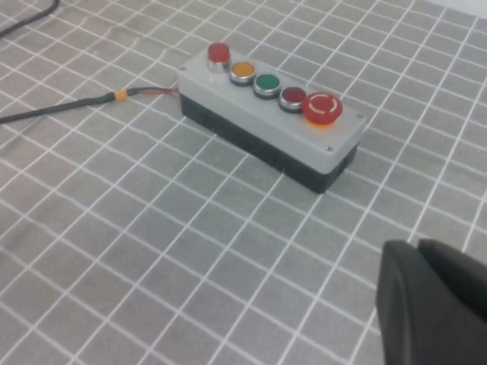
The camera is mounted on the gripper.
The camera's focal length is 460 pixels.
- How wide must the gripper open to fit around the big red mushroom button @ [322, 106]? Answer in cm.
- 3.7 cm
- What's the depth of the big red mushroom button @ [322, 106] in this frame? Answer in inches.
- 17.6 in
